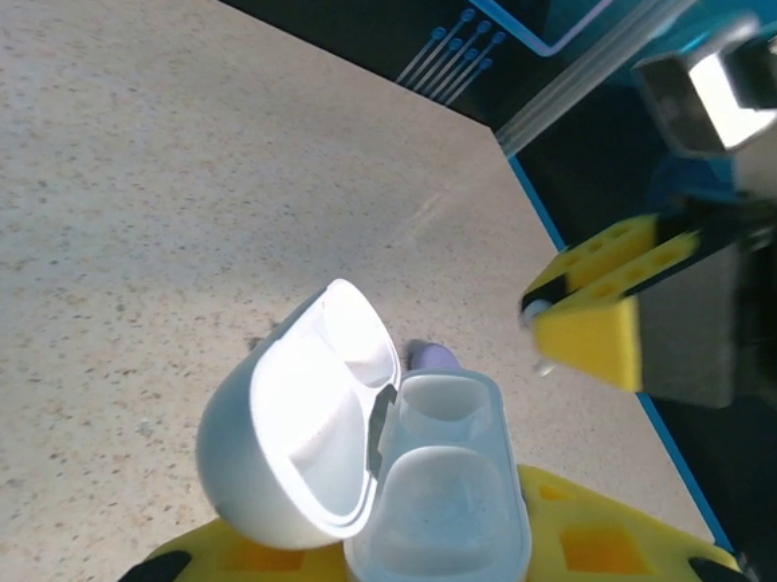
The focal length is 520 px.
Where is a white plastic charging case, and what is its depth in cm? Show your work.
Location: (324, 451)
Edges: (241, 364), (525, 575)
Span in pixels = √((525 − 241)² + (575 − 364)²) = 354 px
Physical span ≈ 3.8 cm
Depth = focal length × physical span ÷ span in pixels = 520 × 3.8 ÷ 354 = 5.6 cm
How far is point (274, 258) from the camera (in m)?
0.388
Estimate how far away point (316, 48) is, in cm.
60.3
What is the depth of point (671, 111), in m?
0.188
